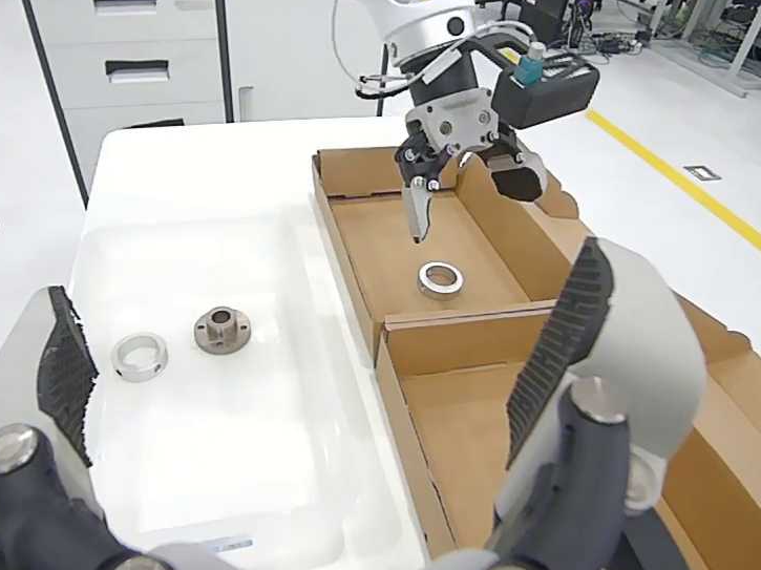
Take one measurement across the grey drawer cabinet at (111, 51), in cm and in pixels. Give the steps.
Physical size ≈ 38.7 cm
Endpoints: (44, 72), (226, 17)
Apparent size = √((226 − 44)² + (72 − 17)²) = 190 px
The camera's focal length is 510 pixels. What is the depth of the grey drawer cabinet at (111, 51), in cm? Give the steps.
Distance from the camera = focal length × physical size ÷ apparent size = 510 × 38.7 ÷ 190 = 103.9 cm
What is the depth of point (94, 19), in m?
0.996
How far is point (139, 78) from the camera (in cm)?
108.4
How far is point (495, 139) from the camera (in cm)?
43.4
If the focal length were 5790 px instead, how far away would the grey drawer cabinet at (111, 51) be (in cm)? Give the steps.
Distance from the camera = focal length × physical size ÷ apparent size = 5790 × 38.7 ÷ 190 = 1179.3 cm
